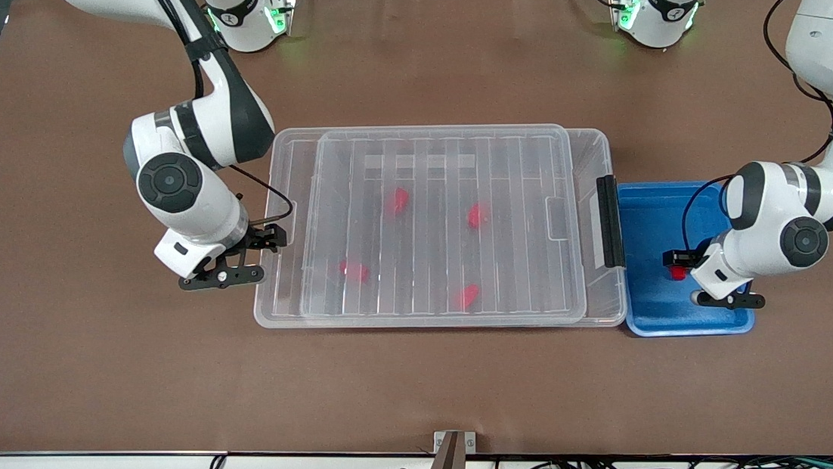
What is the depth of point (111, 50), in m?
1.308
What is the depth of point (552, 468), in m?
0.960
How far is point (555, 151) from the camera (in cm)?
98.7
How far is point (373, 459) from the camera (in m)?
0.969
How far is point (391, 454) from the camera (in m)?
0.967
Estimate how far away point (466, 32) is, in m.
1.308
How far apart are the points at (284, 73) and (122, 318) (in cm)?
68.8
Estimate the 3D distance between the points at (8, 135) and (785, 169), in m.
1.696
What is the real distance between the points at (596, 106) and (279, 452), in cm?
105.7
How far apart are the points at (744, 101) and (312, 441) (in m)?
1.281
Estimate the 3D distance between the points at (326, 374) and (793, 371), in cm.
96.6
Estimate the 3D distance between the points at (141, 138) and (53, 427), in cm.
78.4
